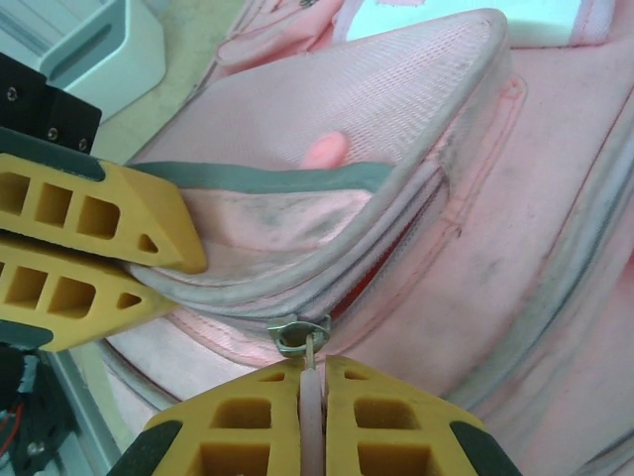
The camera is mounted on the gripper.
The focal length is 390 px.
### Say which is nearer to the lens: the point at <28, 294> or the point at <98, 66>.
The point at <28, 294>.

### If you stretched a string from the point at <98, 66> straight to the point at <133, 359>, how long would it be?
About 17.4in.

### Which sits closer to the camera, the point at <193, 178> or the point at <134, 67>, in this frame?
The point at <193, 178>.

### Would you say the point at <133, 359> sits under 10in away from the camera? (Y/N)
Y.

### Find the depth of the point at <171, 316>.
About 5.0in.

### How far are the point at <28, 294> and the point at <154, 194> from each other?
About 1.7in.

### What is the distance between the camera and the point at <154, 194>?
About 4.6in.

